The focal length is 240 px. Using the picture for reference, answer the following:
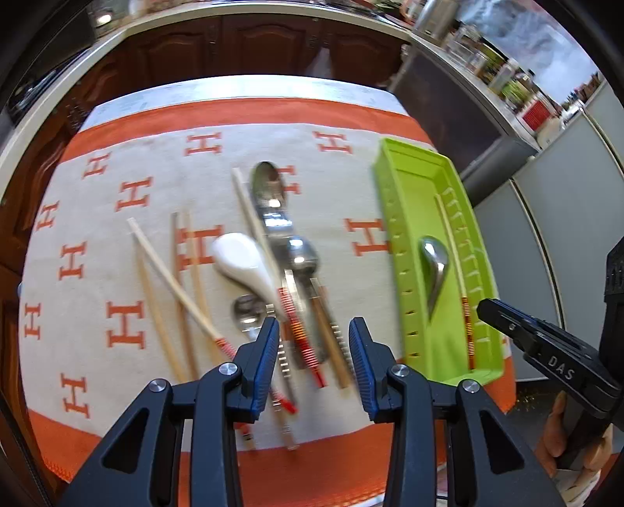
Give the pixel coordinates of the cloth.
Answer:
(97, 242)

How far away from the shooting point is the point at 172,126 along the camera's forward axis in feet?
0.86

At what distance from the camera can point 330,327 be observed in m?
0.21

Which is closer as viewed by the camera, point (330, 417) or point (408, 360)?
point (330, 417)

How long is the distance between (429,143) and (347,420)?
451 millimetres

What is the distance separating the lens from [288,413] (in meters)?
0.18

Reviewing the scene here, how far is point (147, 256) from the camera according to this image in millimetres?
198

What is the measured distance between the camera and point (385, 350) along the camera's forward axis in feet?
0.30

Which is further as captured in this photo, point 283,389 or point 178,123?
point 178,123

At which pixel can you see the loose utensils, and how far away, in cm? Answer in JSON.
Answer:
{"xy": [268, 282], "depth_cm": 20.1}

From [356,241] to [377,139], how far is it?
193mm

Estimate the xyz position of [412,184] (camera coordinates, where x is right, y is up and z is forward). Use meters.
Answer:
(0.143, 0.113, 0.302)

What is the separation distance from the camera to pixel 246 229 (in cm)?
23.0

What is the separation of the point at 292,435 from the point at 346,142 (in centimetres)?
35.7

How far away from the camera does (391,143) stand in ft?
0.88

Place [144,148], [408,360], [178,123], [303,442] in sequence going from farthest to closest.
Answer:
[178,123] → [144,148] → [408,360] → [303,442]

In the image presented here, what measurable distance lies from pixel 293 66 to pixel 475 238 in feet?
2.99

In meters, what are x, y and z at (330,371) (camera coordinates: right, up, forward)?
(0.017, -0.094, 0.198)

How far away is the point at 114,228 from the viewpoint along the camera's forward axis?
0.20 metres
